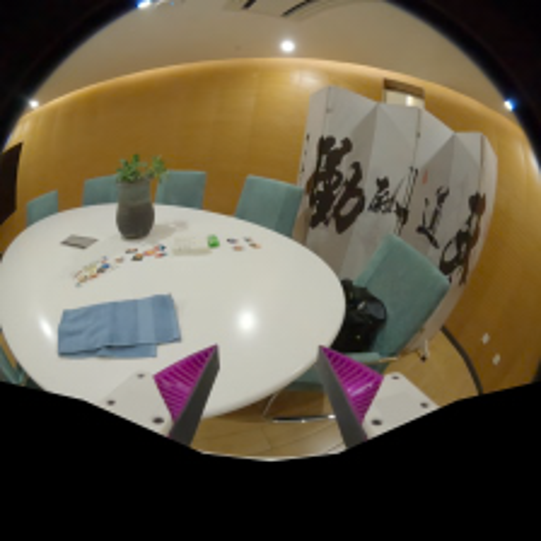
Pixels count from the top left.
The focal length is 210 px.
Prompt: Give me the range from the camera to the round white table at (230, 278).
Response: 69.7 centimeters.

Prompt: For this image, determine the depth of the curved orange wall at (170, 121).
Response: 218.6 centimeters.

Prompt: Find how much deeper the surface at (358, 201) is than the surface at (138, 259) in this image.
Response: 87.3 centimeters.

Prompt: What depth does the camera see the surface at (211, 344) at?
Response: 45.8 centimeters.

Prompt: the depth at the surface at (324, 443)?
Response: 82.2 centimeters.

